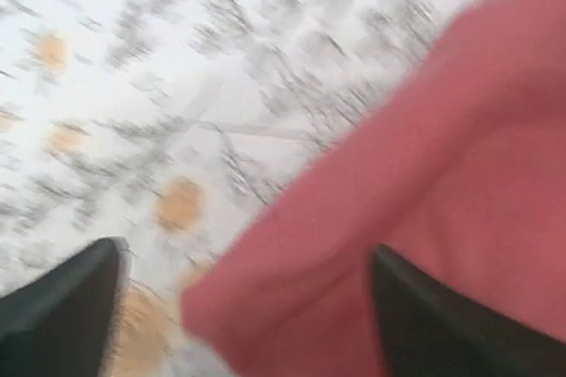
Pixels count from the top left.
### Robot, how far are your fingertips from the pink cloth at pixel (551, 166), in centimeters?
9.0 centimeters

